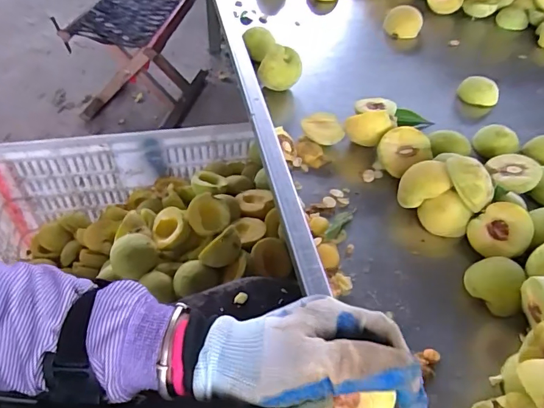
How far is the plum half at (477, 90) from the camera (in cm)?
63.4
